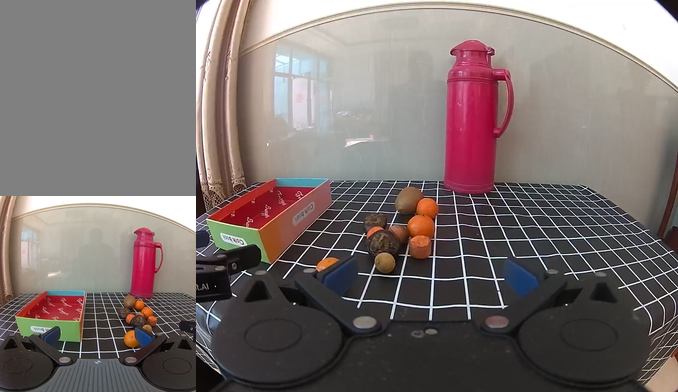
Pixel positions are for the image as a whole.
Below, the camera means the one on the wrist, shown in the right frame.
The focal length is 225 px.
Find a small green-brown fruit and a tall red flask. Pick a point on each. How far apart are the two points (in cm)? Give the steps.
Small green-brown fruit: at (385, 263), depth ≈ 25.8 cm
Tall red flask: at (470, 120), depth ≈ 48.7 cm
Gap in the image plane ≈ 29.8 cm
Depth gap = 48.7 − 25.8 = 22.9 cm
Straight-line distance = √(gap in the image plane² + depth gap²) = √(29.8² + 22.9²) = 37.6 cm
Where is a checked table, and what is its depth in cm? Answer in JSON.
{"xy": [526, 241], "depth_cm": 33.9}
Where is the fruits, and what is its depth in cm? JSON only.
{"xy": [421, 227], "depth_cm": 32.3}
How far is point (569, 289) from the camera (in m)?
0.071
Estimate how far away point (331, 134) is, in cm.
61.8
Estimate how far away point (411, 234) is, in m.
0.327
